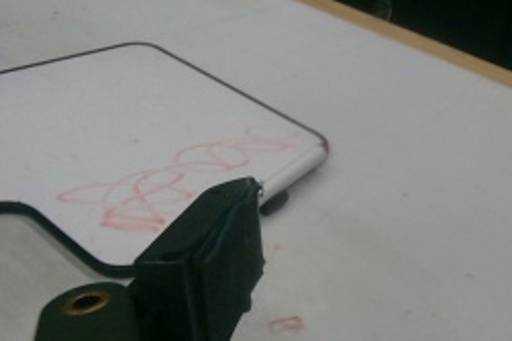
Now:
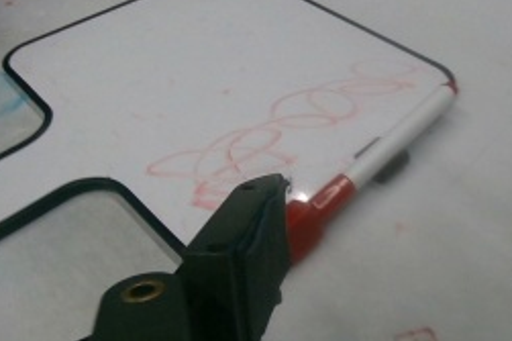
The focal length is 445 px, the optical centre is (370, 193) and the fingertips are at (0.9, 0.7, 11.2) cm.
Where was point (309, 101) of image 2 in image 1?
[208, 152]
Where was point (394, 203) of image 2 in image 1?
[274, 229]
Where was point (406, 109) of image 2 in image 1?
[287, 161]
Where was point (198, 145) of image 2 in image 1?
[108, 180]
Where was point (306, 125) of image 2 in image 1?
[206, 170]
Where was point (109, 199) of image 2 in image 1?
[17, 220]
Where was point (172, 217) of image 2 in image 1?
[82, 235]
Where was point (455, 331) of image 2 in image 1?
[318, 318]
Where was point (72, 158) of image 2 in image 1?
out of view
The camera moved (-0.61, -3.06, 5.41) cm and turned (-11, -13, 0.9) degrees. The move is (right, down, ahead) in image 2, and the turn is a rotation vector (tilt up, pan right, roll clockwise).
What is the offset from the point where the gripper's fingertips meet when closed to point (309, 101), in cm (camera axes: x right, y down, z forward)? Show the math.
In image 1: (208, 152)
Lens distortion: small
With the camera's turn undone = (208, 152) rotated by (11, 13, -0.9) degrees = (311, 69)
Shift in y = 69 - 101 = -32 px
Pixels from centre = 69 - 193 = -124 px
Depth = (focal length · move down - pixels from centre · move ahead) / shift = (445 · (-3.06) - (-124) · 5.41) / (-32) = (-1361.7 - (-670.84)) / (-32) = -690.86 / (-32) = 21.6 cm
Right of the camera = (x - centre x) · depth / focal length = (309 - 370) · 21.6 / 445 = -3.0 cm
Down from the camera = (y - centre y) · depth / focal length = (101 - 193) · 21.6 / 445 = -4.5 cm
Offset = (right, down, depth) - fingertips = (-3.0, -4.5, 21.6) - (0.9, 0.7, 11.2) = (-3.9, -5.2, 10.4) cm
Between the fingers? no
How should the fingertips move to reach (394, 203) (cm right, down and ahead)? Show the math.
In image 1: (274, 229)
Lens distortion: small
With the camera's turn undone = (274, 229) rotated by (11, 13, -0.9) degrees = (376, 144)
Shift in y = 144 - 203 = -59 px
Pixels from centre = 144 - 193 = -49 px
Depth = (focal length · move down - pixels from centre · move ahead) / shift = (445 · (-3.06) - (-49) · 5.41) / (-59) = (-1361.7 - (-265.09)) / (-59) = -1096.61 / (-59) = 18.6 cm
Right of the camera = (x - centre x) · depth / focal length = (394 - 370) · 18.6 / 445 = 1.0 cm
Down from the camera = (y - centre y) · depth / focal length = (203 - 193) · 18.6 / 445 = 0.4 cm
Offset = (right, down, depth) - fingertips = (1.0, 0.4, 18.6) - (0.9, 0.7, 11.2) = (0.1, -0.3, 7.4) cm
Between the fingers? no
